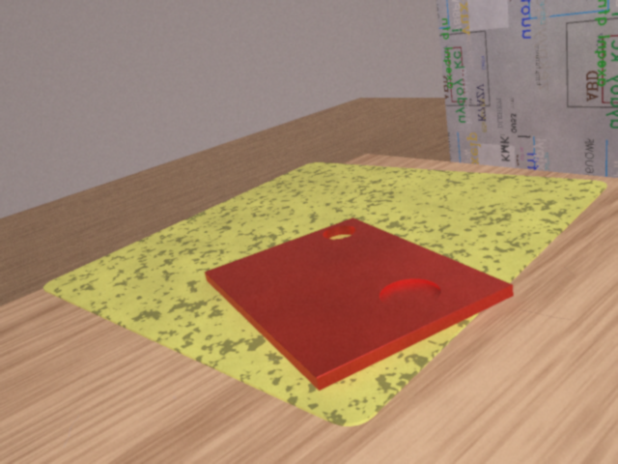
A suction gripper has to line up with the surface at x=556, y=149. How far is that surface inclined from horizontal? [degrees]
90
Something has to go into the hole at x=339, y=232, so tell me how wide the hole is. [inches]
1.2
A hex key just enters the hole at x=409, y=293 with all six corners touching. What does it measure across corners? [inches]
1.7
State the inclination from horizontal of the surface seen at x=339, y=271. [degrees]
0
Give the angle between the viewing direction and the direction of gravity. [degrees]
69
